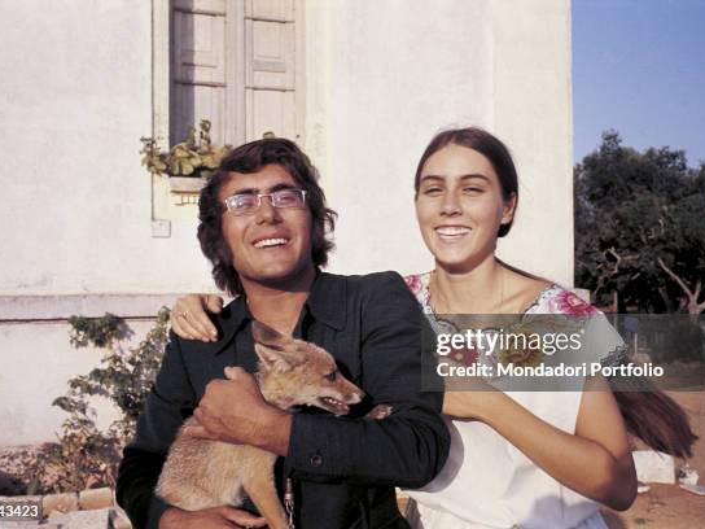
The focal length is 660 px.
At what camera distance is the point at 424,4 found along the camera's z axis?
6190 millimetres

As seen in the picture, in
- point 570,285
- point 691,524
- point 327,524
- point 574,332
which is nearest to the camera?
point 327,524

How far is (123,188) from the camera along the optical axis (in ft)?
18.9

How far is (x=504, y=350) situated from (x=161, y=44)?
456cm

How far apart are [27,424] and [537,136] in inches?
205

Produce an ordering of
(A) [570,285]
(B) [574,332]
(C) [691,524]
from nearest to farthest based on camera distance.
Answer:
(B) [574,332] < (C) [691,524] < (A) [570,285]

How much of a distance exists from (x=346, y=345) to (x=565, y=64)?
5.17m

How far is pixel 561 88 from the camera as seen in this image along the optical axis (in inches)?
252

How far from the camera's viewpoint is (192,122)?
620 centimetres

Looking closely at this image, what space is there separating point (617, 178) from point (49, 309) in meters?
25.9

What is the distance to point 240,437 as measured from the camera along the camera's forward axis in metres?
1.91

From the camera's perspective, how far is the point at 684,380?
16.3ft

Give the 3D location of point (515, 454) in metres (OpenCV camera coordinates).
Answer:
(0.59, 0.69, 2.43)

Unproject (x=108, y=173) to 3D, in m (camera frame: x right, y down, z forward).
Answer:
(-2.11, -0.79, 5.73)

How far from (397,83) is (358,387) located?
451cm

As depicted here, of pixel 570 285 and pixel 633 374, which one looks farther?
pixel 570 285

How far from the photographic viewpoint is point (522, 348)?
2.60 meters

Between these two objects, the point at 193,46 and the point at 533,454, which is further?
the point at 193,46

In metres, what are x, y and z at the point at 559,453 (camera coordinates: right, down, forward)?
(0.69, 0.63, 2.23)

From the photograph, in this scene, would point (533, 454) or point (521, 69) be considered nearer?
point (533, 454)

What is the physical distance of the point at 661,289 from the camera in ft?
80.7

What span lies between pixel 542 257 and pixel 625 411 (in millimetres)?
3493

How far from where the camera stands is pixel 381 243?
617 centimetres
